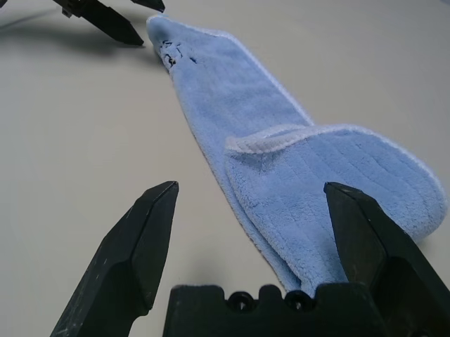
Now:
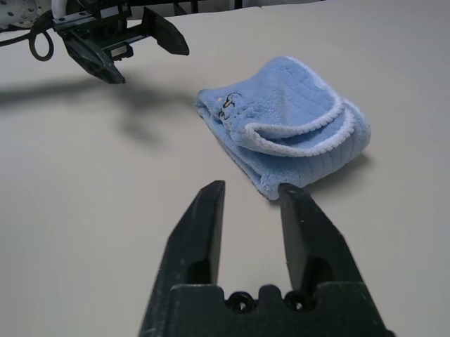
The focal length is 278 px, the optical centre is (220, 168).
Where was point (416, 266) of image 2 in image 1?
hidden
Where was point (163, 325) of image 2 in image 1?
on the gripper
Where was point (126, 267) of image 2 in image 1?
[56, 258]
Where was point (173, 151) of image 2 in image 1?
[119, 125]
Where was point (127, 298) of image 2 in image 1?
[56, 295]
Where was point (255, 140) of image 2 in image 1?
moved
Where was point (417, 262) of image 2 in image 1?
hidden
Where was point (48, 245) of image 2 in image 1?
out of view
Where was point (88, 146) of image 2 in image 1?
[12, 111]
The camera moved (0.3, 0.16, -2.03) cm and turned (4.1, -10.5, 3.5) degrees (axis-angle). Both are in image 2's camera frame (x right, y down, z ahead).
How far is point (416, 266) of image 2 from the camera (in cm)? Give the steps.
In image 1: hidden, so can't triangulate
Estimated depth ≈ 20.6 cm
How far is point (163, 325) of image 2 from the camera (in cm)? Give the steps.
In image 1: it moves with the camera, so can't triangulate
Estimated depth ≈ 6.0 cm
